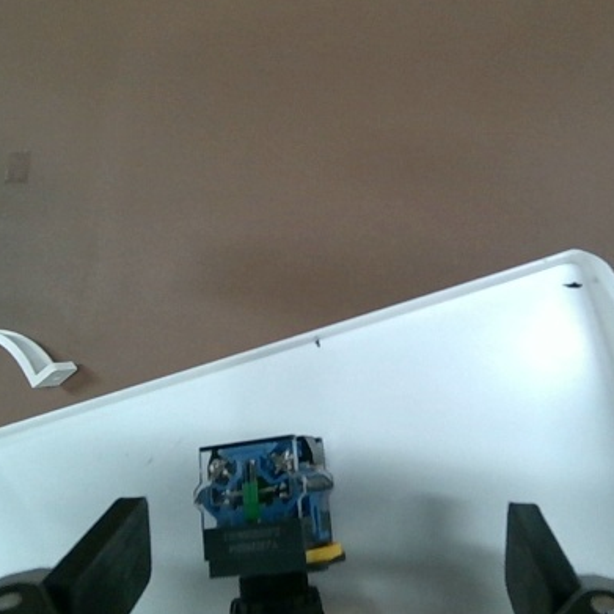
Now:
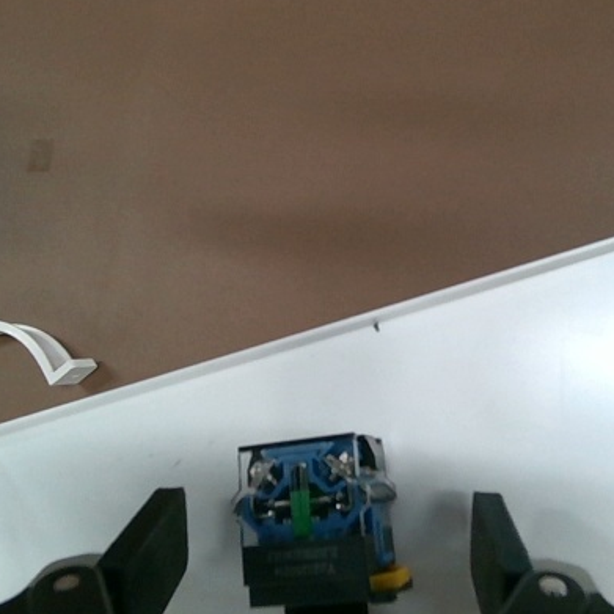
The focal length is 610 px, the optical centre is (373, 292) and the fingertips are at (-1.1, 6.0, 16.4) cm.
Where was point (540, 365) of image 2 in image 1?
[452, 375]
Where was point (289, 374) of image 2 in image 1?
[245, 384]
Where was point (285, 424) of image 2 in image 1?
[240, 426]
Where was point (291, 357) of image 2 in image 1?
[246, 369]
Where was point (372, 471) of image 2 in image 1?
[312, 465]
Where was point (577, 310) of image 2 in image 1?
[482, 329]
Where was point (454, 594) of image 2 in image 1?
[378, 563]
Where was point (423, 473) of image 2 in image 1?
[356, 465]
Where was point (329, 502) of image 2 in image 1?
[274, 492]
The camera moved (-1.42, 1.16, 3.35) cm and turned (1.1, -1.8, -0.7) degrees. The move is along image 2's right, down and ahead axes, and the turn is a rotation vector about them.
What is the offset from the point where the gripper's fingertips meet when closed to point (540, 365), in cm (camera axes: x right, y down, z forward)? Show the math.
In image 1: (452, 375)
Lens distortion: small
Without the rotation = (452, 375) rotated by (-1.1, 1.8, 0.7) degrees = (471, 388)
Disparity in x = 471 − 540 = -69 px
Pixels from centre = 471 − 373 = 98 px
Depth = (focal length × move right − pixels from centre × move ahead) ÷ disparity = (610 × (-1.42) − 98 × 3.35) ÷ (-69) = (-866.2 − 328.3) ÷ (-69) = -1194.5 ÷ (-69) = 17.3 cm
Right of the camera = (x − centre x) × depth ÷ focal length = (540 − 373) × 17.3 ÷ 610 = 4.7 cm
Down from the camera = (y − centre y) × depth ÷ focal length = (365 − 292) × 17.3 ÷ 610 = 2.1 cm
From the fingertips = (right, down, depth) − fingertips = (4.7, 2.1, 17.3) − (-1.1, 6.0, 16.4) = (5.8, -3.9, 0.9) cm
Between the fingers? no
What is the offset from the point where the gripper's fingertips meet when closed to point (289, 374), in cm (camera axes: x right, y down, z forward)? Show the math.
In image 1: (245, 384)
Lens distortion: small
Without the rotation = (245, 384) rotated by (-1.1, 1.8, 0.7) degrees = (263, 394)
Disparity in x = 263 − 289 = -26 px
Pixels from centre = 263 − 373 = -110 px
Depth = (focal length × move right − pixels from centre × move ahead) ÷ disparity = (610 × (-1.42) − (-110) × 3.35) ÷ (-26) = (-866.2 − (-368.5)) ÷ (-26) = -497.7 ÷ (-26) = 19.1 cm
Right of the camera = (x − centre x) × depth ÷ focal length = (289 − 373) × 19.1 ÷ 610 = -2.6 cm
Down from the camera = (y − centre y) × depth ÷ focal length = (374 − 292) × 19.1 ÷ 610 = 2.6 cm
From the fingertips = (right, down, depth) − fingertips = (-2.6, 2.6, 19.1) − (-1.1, 6.0, 16.4) = (-1.5, -3.4, 2.7) cm
Between the fingers? no
